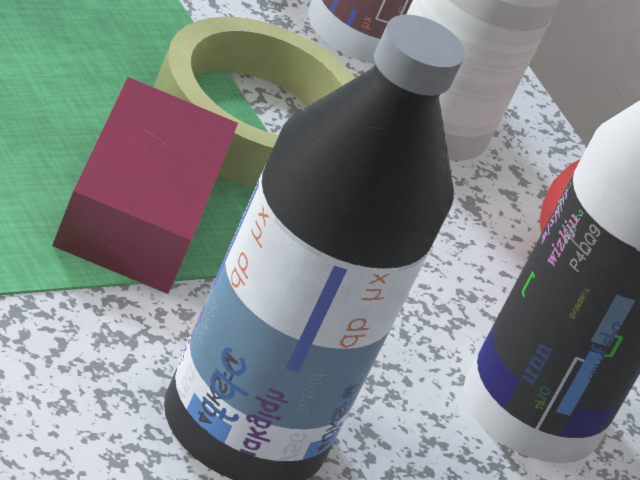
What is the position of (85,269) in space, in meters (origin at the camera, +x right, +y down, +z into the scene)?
(-0.097, 0.012, 1.111)

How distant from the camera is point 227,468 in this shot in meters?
1.04

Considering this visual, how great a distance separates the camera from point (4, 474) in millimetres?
1005

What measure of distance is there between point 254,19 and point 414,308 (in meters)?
0.20

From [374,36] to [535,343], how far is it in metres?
0.26

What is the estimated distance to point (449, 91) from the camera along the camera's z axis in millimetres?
1245

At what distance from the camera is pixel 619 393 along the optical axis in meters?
1.11

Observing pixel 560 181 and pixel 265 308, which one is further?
pixel 560 181

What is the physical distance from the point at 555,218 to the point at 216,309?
0.495 ft

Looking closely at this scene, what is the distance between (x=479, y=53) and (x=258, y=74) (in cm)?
10.7

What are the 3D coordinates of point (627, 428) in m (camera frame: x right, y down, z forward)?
(0.133, 0.081, 1.161)

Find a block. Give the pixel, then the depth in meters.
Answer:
(145,185), 1.117 meters

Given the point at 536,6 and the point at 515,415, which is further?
the point at 536,6

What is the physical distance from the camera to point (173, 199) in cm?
111.7

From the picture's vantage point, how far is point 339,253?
97.8cm

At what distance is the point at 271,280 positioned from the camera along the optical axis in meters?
0.99

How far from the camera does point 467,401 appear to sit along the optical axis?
1.14 meters

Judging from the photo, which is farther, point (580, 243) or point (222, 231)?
point (222, 231)
